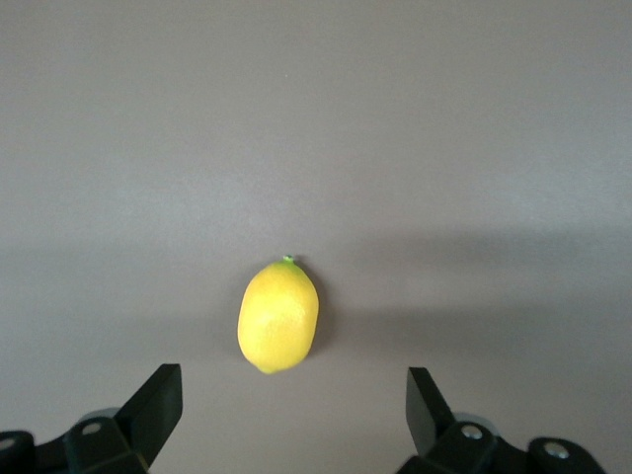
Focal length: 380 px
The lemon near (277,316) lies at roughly 28.6 centimetres from the camera.
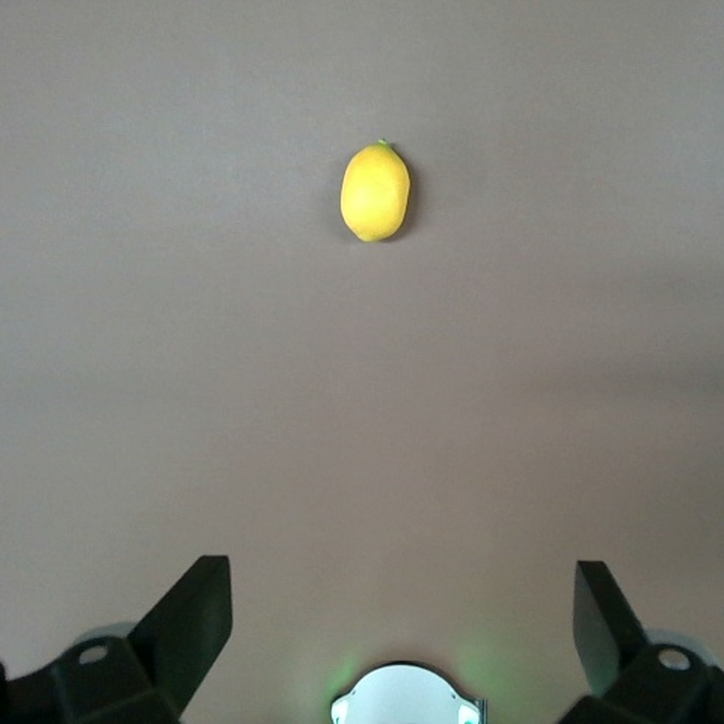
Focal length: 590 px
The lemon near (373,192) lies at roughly 52.7 centimetres from the camera.
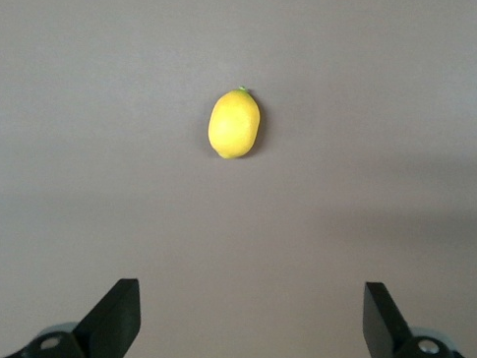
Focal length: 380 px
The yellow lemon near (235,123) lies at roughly 46.7 centimetres from the camera.
